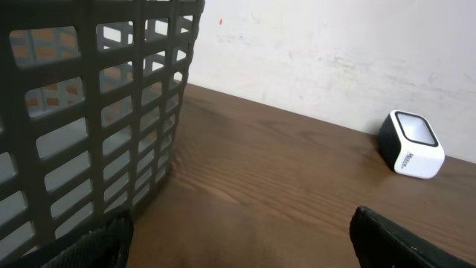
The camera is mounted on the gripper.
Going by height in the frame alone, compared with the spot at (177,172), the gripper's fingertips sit lower.
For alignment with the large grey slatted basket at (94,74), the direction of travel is left.
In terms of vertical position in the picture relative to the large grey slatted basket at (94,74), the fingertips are further down.
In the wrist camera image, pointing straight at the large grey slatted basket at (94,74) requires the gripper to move up.
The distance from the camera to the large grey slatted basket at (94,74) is 12 cm.
